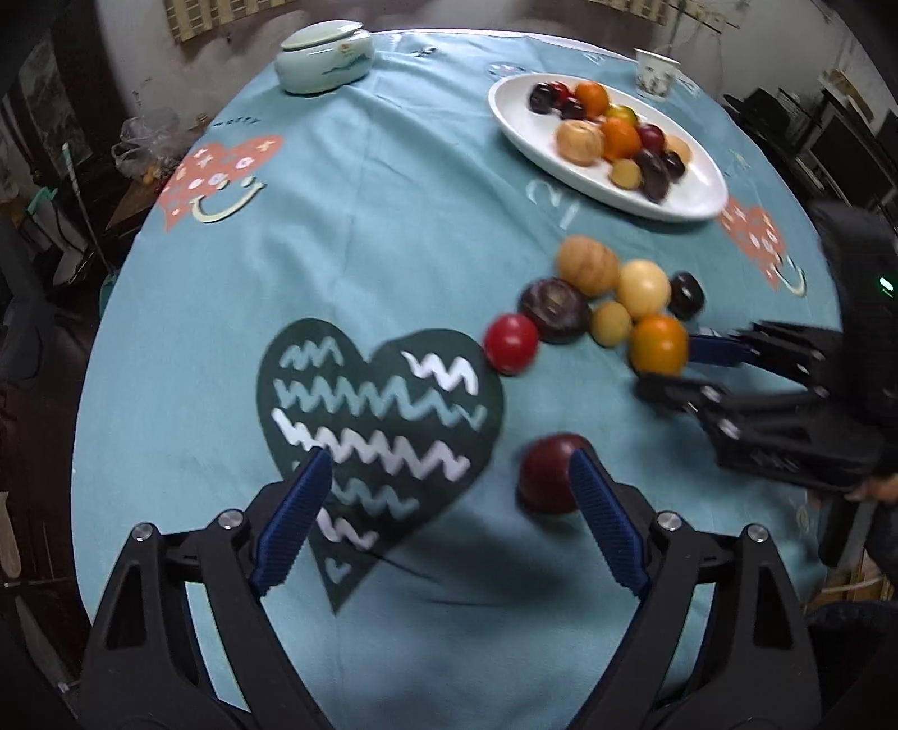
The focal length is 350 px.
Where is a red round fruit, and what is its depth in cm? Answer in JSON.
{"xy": [512, 338], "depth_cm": 17.0}
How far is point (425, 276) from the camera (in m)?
0.209
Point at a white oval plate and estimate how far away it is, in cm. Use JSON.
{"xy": [700, 196], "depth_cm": 25.0}
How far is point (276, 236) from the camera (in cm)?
21.8
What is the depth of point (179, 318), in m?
0.191
